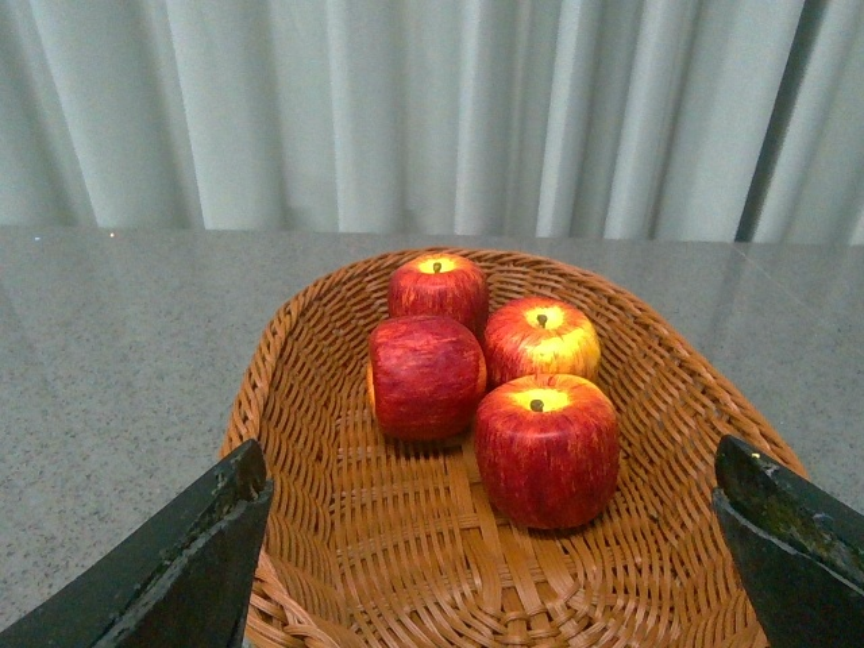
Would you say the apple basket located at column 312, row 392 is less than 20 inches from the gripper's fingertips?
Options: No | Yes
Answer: Yes
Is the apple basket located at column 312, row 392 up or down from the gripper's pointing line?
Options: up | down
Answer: down
